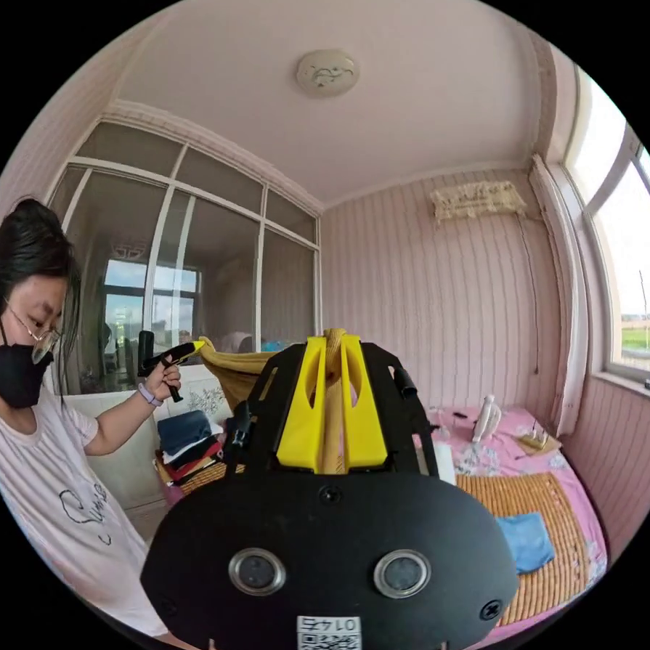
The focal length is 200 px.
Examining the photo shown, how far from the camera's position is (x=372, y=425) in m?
0.065

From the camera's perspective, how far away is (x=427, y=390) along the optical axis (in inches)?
74.10

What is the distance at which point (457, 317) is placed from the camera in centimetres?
174.4

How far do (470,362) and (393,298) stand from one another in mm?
1041

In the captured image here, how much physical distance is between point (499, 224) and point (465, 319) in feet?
3.645

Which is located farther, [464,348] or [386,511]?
[464,348]

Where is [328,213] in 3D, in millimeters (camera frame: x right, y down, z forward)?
(43, -1613, 2710)

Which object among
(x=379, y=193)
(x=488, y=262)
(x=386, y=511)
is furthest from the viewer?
(x=379, y=193)

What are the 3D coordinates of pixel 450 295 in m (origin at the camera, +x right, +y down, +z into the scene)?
(1.253, -0.310, 1.788)

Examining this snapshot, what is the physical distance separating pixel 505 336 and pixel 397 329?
113.2 cm

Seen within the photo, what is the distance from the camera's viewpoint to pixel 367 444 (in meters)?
0.059

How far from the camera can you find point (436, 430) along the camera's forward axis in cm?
126.3

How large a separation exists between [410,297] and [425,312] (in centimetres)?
22.6

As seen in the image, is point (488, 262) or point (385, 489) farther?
point (488, 262)

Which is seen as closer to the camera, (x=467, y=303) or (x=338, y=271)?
(x=467, y=303)

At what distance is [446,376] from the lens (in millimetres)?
1779

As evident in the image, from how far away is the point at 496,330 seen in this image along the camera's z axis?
1.511 metres

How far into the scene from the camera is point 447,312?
1.805 m

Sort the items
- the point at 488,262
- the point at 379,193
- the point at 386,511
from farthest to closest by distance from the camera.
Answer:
the point at 379,193 → the point at 488,262 → the point at 386,511

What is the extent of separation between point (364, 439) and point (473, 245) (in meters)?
2.346

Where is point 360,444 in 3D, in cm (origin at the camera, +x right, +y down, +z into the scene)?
(1.2, 3.9, 6.0)

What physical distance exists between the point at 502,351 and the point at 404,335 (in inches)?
40.63

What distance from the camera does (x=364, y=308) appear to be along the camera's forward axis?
2.339 m
